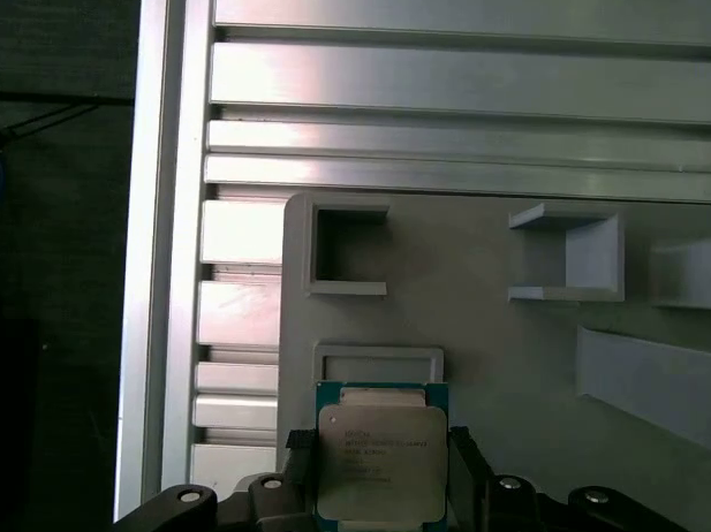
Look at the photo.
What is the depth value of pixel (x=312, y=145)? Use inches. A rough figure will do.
9 inches
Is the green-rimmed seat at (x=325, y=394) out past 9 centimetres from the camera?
yes
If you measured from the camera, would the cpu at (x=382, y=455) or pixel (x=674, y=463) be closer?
the cpu at (x=382, y=455)
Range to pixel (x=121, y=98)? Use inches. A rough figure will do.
43 inches
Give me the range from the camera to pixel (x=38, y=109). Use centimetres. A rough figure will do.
102 centimetres
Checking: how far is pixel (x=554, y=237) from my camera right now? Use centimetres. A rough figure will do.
22 centimetres
